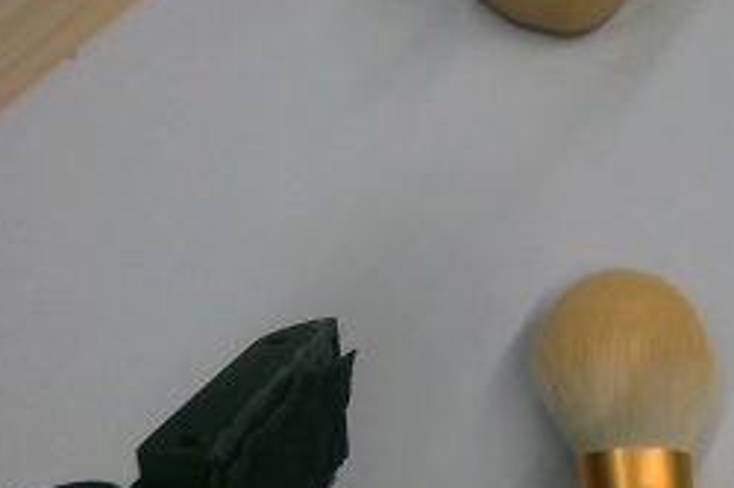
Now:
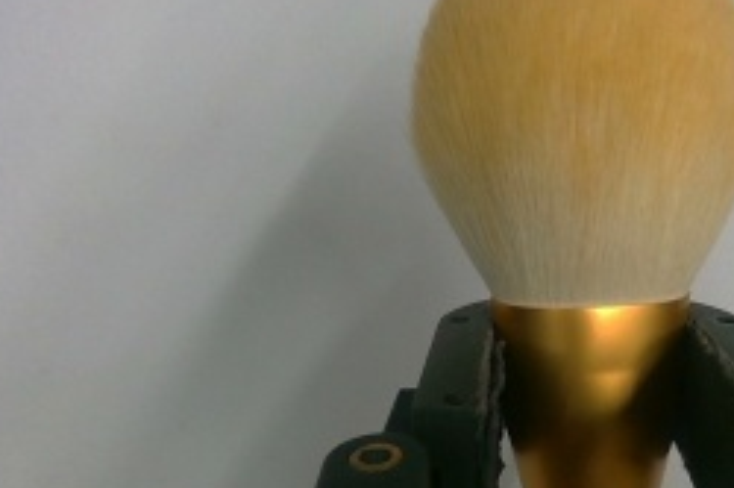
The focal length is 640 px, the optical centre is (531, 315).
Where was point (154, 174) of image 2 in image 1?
hidden
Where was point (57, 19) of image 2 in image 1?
[236, 249]
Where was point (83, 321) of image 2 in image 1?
hidden
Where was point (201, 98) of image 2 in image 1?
[337, 302]
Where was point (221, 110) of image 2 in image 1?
[352, 310]
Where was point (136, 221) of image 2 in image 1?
hidden
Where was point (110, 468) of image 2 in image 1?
out of view
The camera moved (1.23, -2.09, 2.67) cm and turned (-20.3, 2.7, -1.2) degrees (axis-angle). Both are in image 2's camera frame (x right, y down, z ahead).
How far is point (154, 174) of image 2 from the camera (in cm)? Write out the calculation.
In image 1: hidden, so can't triangulate
Depth by eye ≈ 15.4 cm
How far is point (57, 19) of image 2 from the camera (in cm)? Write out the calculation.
In image 1: (236, 249)
Lens distortion: small
Without the rotation = (236, 249) rotated by (20.3, -2.7, 1.2) degrees = (167, -13)
Parallax in x = 167 - 57 = 110 px
Pixels from centre = 167 - 531 = -364 px
Depth = (focal length * move right - pixels from centre * move ahead) / parallax = (640 * 1.23 - (-364) * 2.67) / 110 = (787.2 - (-971.88)) / 110 = 1759.08 / 110 = 16.0 cm
